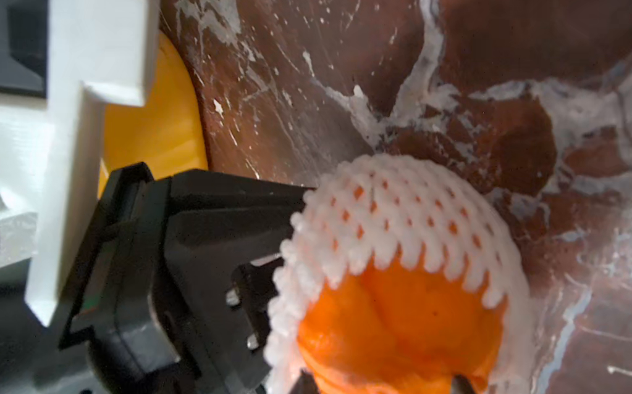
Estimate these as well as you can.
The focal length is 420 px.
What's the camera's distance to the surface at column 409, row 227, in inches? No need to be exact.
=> 4
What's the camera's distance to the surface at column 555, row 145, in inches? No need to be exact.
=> 4
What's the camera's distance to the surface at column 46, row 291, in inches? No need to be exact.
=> 5
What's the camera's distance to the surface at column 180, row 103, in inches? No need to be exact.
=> 11
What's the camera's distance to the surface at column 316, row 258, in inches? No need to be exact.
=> 4
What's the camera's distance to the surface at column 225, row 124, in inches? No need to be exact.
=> 11
